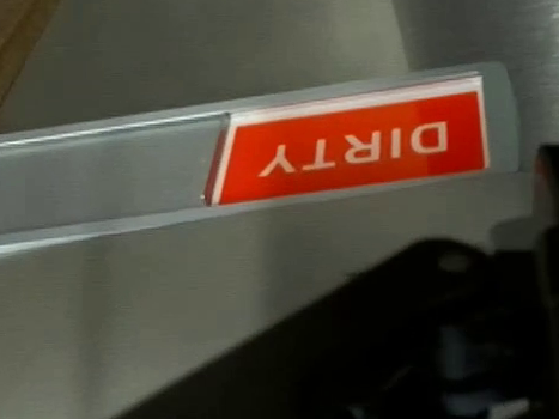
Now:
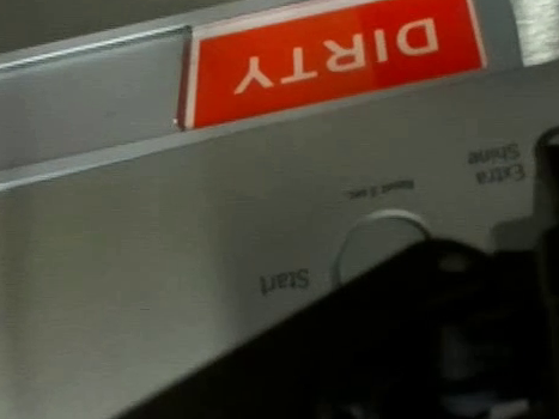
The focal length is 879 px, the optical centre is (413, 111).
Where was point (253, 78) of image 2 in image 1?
[277, 163]
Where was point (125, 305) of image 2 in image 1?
[134, 357]
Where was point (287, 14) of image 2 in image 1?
[317, 109]
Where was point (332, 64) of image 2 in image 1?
[349, 156]
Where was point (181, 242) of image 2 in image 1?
[192, 304]
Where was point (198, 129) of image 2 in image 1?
[222, 206]
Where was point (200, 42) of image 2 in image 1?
[236, 128]
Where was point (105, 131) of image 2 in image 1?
[142, 200]
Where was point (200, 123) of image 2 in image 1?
[224, 200]
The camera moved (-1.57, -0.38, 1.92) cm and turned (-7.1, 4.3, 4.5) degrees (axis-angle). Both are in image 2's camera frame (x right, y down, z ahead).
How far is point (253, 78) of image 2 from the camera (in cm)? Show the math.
Match in image 1: (277, 163)
Lens distortion: small
Corrected for the turn = (277, 163) rotated by (7.1, -4.3, -4.5) degrees = (209, 67)
Disparity in x = 209 - 253 = -44 px
Pixels from centre = 209 - 413 = -204 px
Depth = (focal length × move right - pixels from centre × move ahead) / disparity = (879 × (-1.57) - (-204) × 1.92) / (-44) = (-1380.03 - (-391.68)) / (-44) = -988.35 / (-44) = 22.5 cm
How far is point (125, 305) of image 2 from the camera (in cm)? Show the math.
Match in image 1: (134, 357)
Lens distortion: small
Corrected for the turn = (134, 357) rotated by (7.1, -4.3, -4.5) degrees = (85, 271)
Disparity in x = 85 - 125 = -40 px
Pixels from centre = 85 - 413 = -328 px
Depth = (focal length × move right - pixels from centre × move ahead) / disparity = (879 × (-1.57) - (-328) × 1.92) / (-40) = (-1380.03 - (-629.76)) / (-40) = -750.27 / (-40) = 18.8 cm
